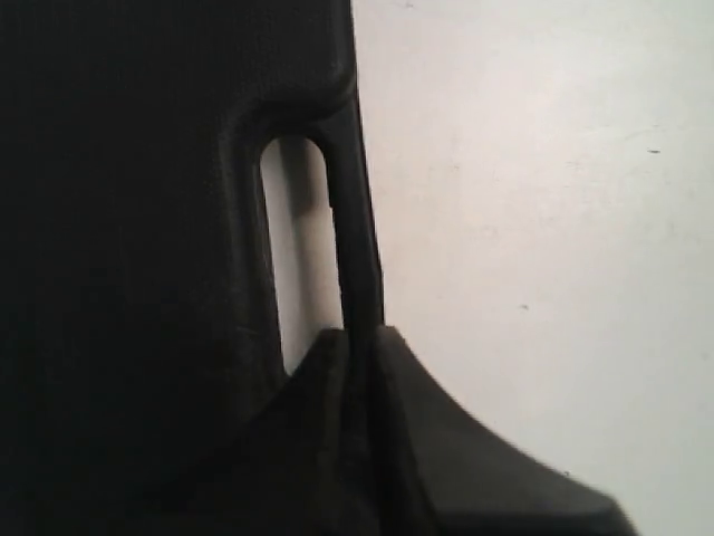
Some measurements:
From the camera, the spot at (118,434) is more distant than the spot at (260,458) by 10.3 cm.
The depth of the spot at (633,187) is 24.2 cm.
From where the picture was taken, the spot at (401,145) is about 23.2 cm away.
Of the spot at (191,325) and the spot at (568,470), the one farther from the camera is the spot at (568,470).
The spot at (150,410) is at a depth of 16.9 cm.
